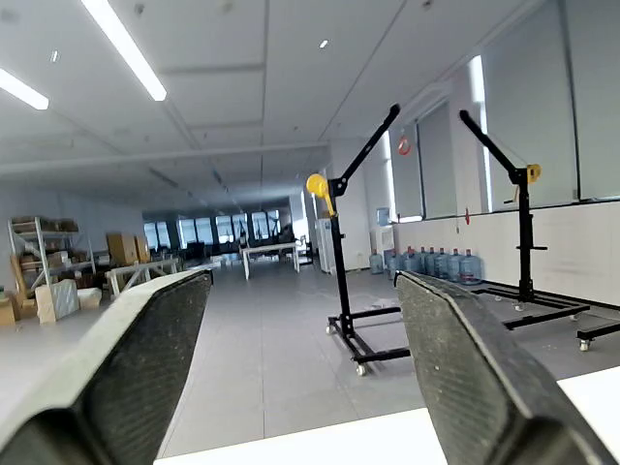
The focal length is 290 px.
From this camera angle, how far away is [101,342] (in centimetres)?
5.4

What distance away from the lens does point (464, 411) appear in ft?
0.20

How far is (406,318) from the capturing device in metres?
0.09

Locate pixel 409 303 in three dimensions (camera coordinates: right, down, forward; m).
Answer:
(0.029, 0.015, 0.086)

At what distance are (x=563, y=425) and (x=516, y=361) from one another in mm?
12

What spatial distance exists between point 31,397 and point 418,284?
8.2 centimetres

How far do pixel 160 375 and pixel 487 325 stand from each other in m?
0.07

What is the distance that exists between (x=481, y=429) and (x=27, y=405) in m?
0.08

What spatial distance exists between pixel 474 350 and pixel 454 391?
0.01 meters

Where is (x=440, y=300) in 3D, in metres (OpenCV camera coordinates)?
(0.030, 0.011, 0.069)

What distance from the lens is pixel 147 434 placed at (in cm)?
6.2

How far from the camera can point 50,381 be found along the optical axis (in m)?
0.05

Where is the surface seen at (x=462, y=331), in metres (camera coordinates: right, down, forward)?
(0.031, 0.016, 0.060)

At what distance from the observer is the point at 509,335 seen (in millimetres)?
58

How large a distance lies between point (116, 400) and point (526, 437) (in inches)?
2.72

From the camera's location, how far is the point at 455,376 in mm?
63

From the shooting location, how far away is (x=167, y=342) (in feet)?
0.23

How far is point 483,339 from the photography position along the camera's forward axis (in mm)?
57
